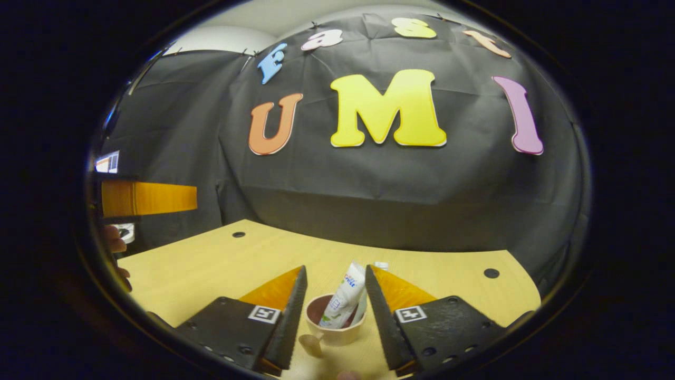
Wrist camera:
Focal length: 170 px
Operator: Camera-to-pixel (x=442, y=191) range? I need it in inches. Roughly is fine.
Robot: Its depth is about 16in.
Operator: how about pixel (x=213, y=107), is it farther than 60in from the camera
Robot: No.
Operator: Need to know the nearer one: pixel (x=465, y=288) or pixel (x=374, y=134).
Robot: Should be pixel (x=465, y=288).
